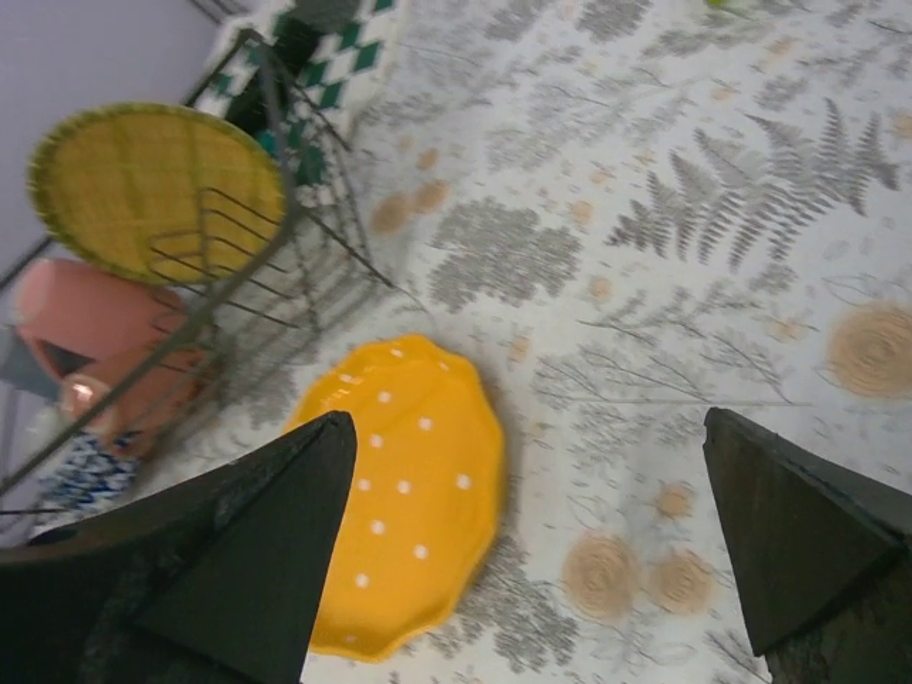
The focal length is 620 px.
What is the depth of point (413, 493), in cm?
37.6
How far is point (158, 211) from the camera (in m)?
0.50
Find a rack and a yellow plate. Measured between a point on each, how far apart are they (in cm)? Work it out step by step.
Rack: at (262, 309), depth ≈ 54.0 cm
Yellow plate: at (426, 492), depth ≈ 37.1 cm
Offset in the image plane ≈ 21.1 cm
Depth offset = 54.0 - 37.1 = 16.9 cm
Straight-line distance = √(offset in the image plane² + depth offset²) = √(21.1² + 16.9²) = 27.0 cm
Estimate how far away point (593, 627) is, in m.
0.30
